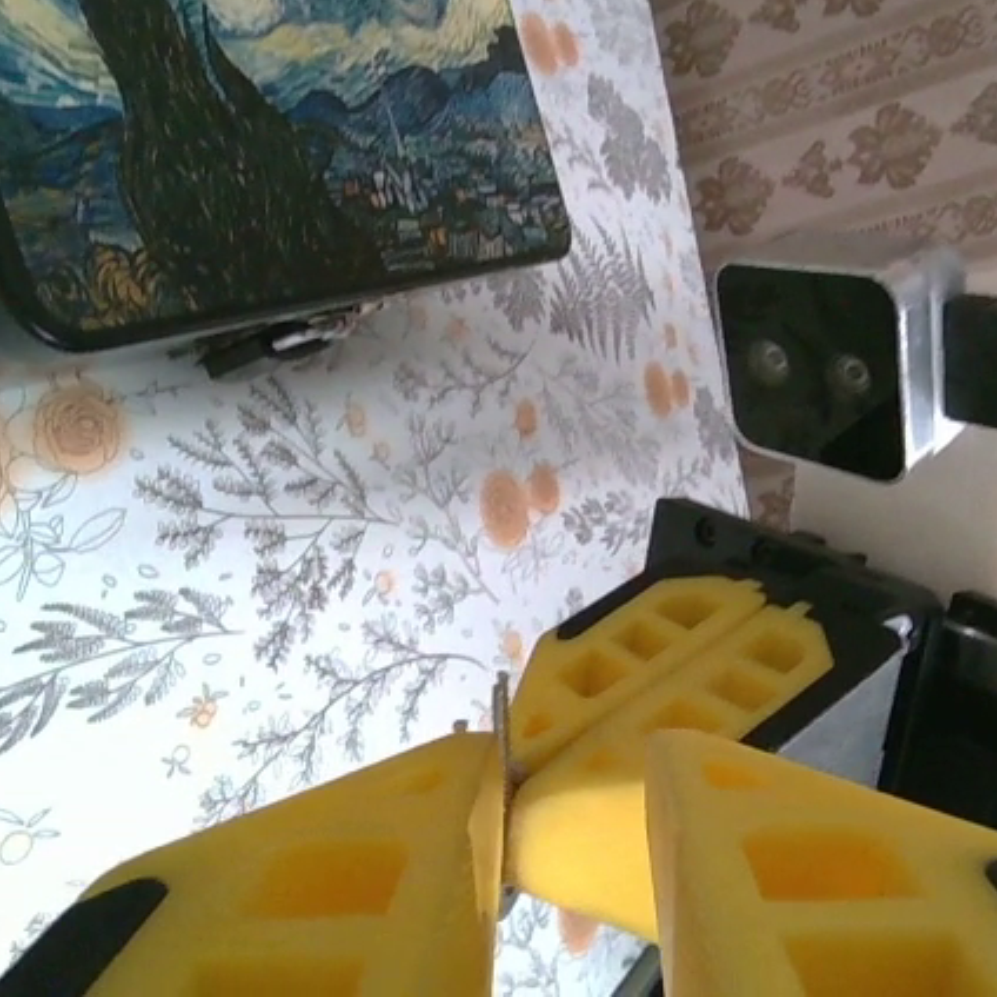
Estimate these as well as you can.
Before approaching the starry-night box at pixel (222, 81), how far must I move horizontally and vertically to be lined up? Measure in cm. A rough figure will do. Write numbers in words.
Left: nine centimetres, up: five centimetres

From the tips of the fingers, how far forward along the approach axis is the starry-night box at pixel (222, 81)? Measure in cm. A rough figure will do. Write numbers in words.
Eighteen centimetres

